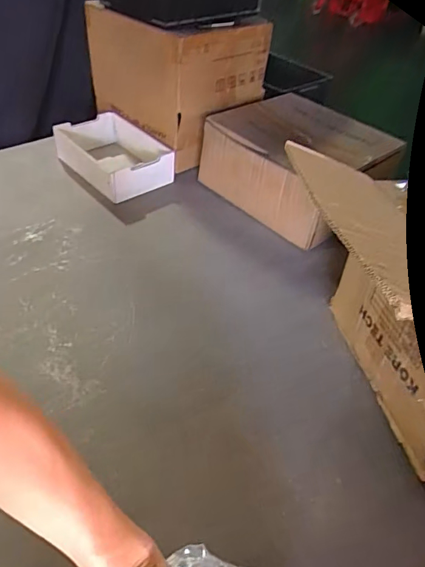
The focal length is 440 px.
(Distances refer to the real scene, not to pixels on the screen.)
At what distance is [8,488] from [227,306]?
537 mm

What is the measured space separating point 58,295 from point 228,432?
406 millimetres

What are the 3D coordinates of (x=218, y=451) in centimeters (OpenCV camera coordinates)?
(0.9, 23.4, 61.2)

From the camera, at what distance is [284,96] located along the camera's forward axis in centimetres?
122.2

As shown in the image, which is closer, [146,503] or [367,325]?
[146,503]

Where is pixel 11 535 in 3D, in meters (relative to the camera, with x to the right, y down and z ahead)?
(-0.237, 0.297, 0.518)

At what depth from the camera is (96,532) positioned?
1.103 feet

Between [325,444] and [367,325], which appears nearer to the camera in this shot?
[325,444]

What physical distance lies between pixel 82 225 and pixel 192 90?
421 mm

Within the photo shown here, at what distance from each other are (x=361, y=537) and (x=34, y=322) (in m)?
0.593

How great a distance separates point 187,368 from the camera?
27.94 inches

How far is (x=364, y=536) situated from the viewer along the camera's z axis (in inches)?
21.43

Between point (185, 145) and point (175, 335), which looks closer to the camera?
point (175, 335)

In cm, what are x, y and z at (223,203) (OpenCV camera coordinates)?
(2.9, -20.5, 111.7)

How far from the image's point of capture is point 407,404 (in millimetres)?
609

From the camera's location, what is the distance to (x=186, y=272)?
0.889 meters

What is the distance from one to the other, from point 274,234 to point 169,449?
0.581 meters

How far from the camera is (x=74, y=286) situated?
83.5 centimetres

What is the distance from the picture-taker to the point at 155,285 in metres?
0.851

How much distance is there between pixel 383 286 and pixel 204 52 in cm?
84.3

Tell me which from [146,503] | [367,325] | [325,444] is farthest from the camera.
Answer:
[367,325]

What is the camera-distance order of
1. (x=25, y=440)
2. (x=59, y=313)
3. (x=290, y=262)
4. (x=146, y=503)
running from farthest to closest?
(x=290, y=262) > (x=59, y=313) > (x=146, y=503) > (x=25, y=440)

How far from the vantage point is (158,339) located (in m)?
0.747
